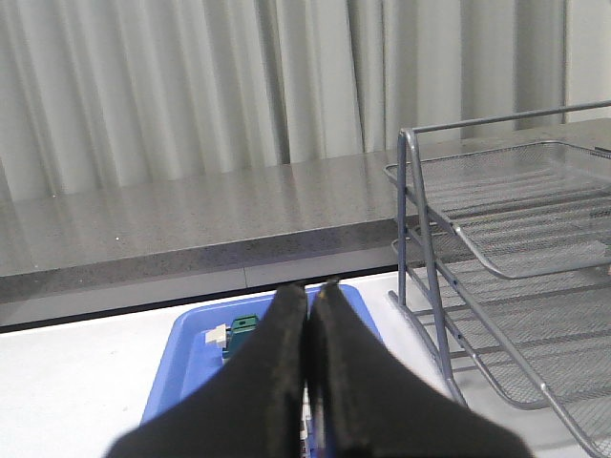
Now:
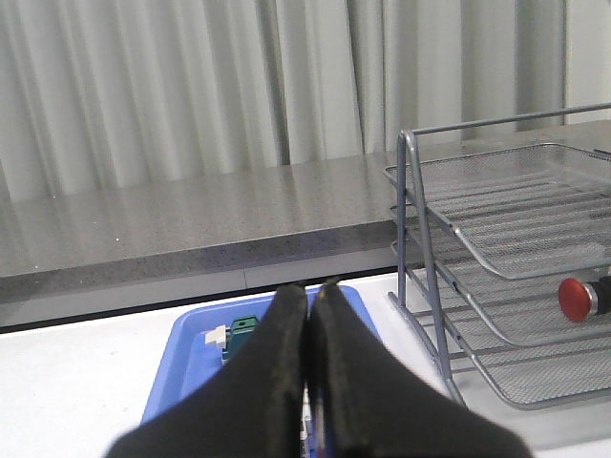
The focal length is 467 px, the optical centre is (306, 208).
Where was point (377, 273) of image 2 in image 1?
[377, 272]
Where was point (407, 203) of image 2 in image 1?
[407, 202]
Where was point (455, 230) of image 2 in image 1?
[456, 229]
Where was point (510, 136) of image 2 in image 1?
[510, 135]
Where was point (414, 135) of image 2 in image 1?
[415, 133]
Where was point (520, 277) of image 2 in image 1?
[521, 275]
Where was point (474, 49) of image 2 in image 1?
[475, 47]
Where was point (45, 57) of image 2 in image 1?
[44, 56]
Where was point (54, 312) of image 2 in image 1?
[54, 311]
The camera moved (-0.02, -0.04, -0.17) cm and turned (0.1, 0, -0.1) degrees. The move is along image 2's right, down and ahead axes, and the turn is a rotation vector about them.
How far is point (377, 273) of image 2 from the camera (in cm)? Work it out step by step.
Same point in image 1: (377, 272)
Lens distortion: small
Corrected for the turn = (377, 272) rotated by (-0.1, 0, 0.1) degrees = (377, 273)
Parallax in x = 377 - 377 = 0 px, too small to triangulate
Estimated depth: about 79.1 cm
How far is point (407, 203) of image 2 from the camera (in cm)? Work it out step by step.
Same point in image 1: (407, 202)
Lens distortion: small
Corrected for the turn = (407, 202) rotated by (-0.1, 0, 0.1) degrees = (407, 203)
Parallax in x = 407 - 407 = 0 px, too small to triangulate
Estimated depth: about 57.7 cm
